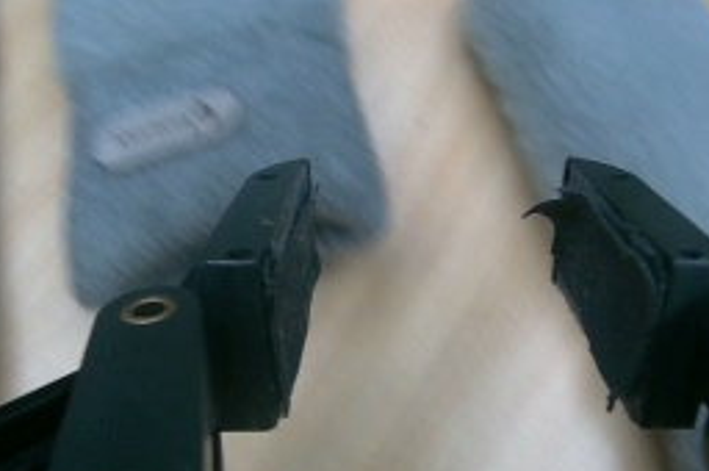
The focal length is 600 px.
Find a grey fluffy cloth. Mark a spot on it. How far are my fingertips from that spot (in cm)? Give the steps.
Where the fingertips would meet: at (450, 253), depth ≈ 11.2 cm
Grey fluffy cloth: at (203, 54), depth ≈ 15.9 cm
Forward = object depth − fingertip depth = 15.9 − 11.2 = 4.7 cm
Right of the fingertips ≈ -6.1 cm
Down from the fingertips ≈ -5.0 cm
Distance = √(forward² + right² + down²) = √(4.7² + (-6.1)² + (-5.0)²) = 9.2 cm
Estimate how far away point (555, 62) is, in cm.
17.9
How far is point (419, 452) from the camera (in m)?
0.152
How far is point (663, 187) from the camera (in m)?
0.156
